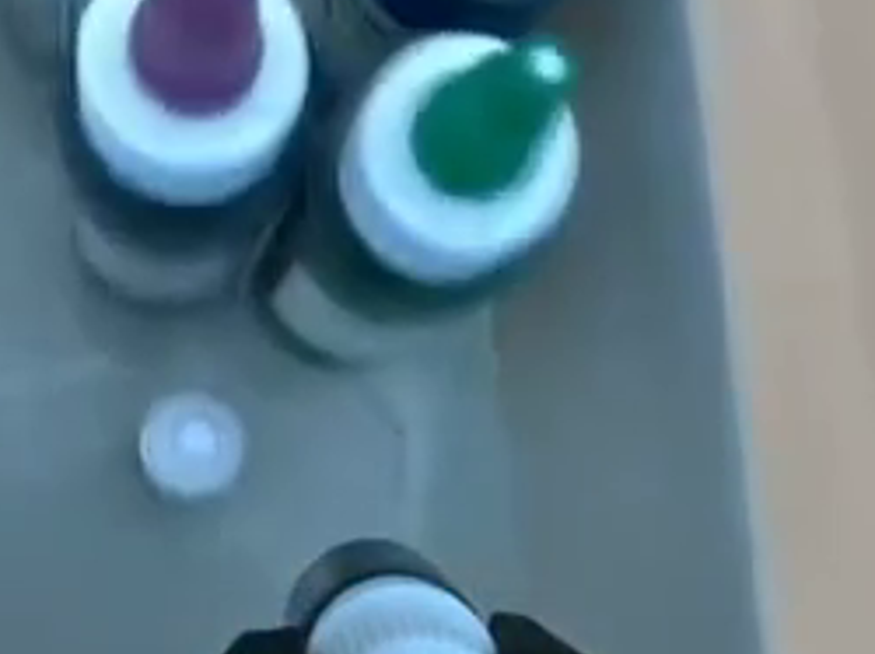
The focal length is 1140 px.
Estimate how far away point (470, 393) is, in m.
0.23
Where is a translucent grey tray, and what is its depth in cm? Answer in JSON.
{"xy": [15, 603], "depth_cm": 21.5}
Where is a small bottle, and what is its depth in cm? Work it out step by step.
Location: (435, 215)
Edge pixels: (343, 144), (529, 261)
Span in the image = √((529 - 343)² + (261 - 144)²) = 220 px
Physical span ≈ 2.7 cm
Depth = focal length · physical span / span in the image = 1140 · 2.7 / 220 = 14.0 cm
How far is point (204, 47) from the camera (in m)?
0.12
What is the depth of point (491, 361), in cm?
23.2
